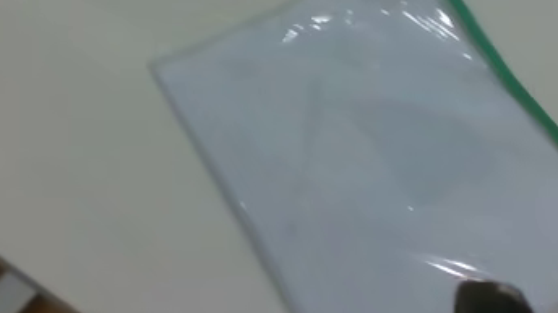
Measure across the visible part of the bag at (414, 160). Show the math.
Physical span ≈ 21.3 cm
Edges: (257, 250), (528, 95)
Apparent span = sqrt((528 - 257)^2 + (250 - 95)^2) = 312 px
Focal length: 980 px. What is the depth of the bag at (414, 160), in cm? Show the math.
Distance from the camera = focal length * physical span / apparent span = 980 * 21.3 / 312 = 66.9 cm
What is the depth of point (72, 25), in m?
0.725
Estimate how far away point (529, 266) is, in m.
0.590
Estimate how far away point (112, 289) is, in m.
0.591
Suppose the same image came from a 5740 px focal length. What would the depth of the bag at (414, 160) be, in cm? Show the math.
Distance from the camera = focal length * physical span / apparent span = 5740 * 21.3 / 312 = 391.9 cm
